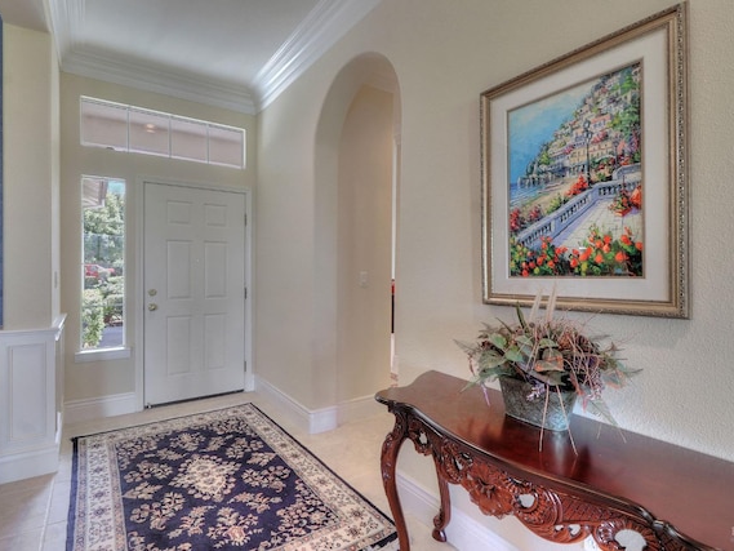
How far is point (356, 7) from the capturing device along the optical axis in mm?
2457

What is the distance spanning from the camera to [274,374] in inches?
141

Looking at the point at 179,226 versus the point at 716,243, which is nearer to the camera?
the point at 716,243

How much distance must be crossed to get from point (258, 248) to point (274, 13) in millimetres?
2024

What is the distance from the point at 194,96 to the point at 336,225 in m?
1.98

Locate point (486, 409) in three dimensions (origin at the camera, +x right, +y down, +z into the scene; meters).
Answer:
(0.42, 0.47, 1.38)

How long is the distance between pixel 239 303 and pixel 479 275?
2829 mm

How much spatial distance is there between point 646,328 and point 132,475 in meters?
2.72

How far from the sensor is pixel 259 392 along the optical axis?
388cm

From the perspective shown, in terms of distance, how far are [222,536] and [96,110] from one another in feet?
11.2

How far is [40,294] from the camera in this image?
95.1 inches

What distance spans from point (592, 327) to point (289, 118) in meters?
2.85

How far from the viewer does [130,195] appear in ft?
11.1

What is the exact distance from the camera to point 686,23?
110cm

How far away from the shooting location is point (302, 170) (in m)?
3.09

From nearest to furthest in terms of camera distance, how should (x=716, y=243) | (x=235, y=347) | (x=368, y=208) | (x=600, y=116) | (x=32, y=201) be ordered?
(x=716, y=243) < (x=600, y=116) < (x=32, y=201) < (x=368, y=208) < (x=235, y=347)

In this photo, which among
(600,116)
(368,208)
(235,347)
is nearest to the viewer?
(600,116)

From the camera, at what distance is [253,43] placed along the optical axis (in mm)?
3026

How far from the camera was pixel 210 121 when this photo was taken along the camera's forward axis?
3775 mm

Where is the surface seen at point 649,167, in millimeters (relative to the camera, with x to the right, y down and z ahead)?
(834, -320, 1167)

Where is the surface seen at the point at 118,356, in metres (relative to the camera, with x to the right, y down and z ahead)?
(-2.14, 0.70, 3.35)

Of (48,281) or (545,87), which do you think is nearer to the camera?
(545,87)

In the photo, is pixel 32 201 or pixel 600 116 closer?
pixel 600 116
